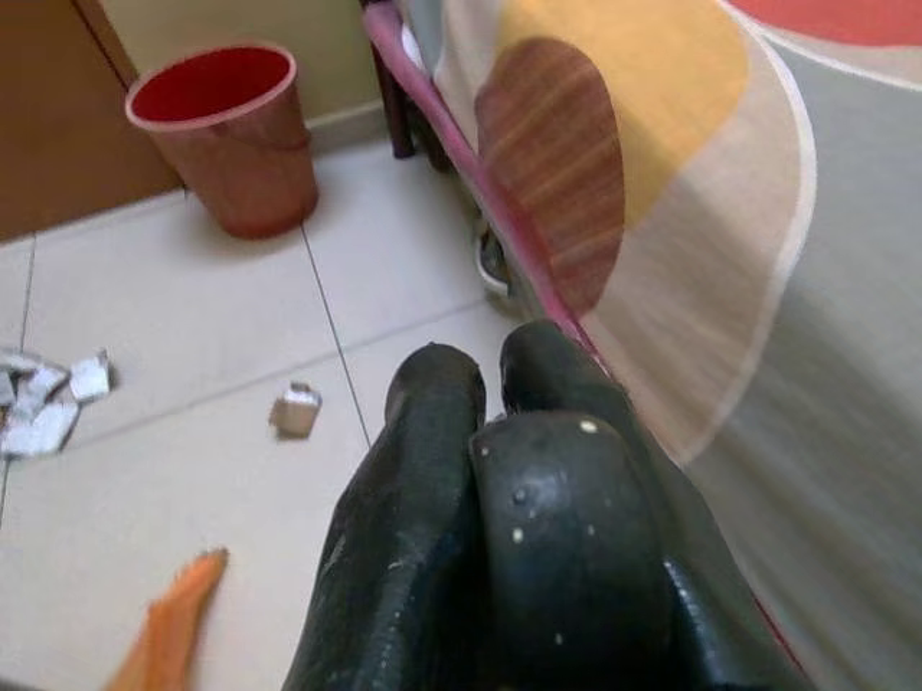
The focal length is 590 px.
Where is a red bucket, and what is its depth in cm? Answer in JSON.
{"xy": [251, 190], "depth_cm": 107.5}
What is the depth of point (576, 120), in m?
0.496
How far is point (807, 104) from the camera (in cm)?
41.1
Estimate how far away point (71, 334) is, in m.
1.082
